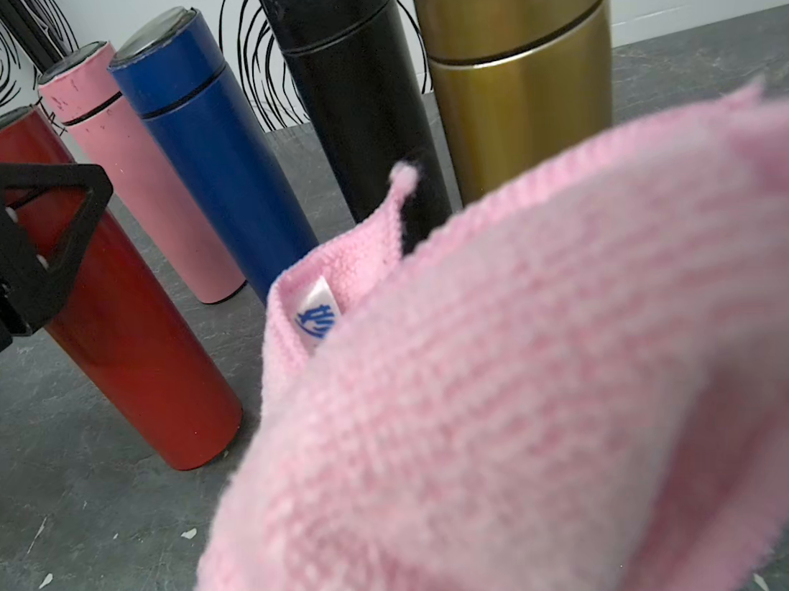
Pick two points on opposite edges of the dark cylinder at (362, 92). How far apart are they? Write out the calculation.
True size ≈ 6.0 cm
Opposite edges: (307, 110), (415, 76)
Size in pixels = √((415 − 307)² + (110 − 76)²) = 113 px
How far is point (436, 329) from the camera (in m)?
0.05
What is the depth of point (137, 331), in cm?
27.0
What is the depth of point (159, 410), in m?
0.30
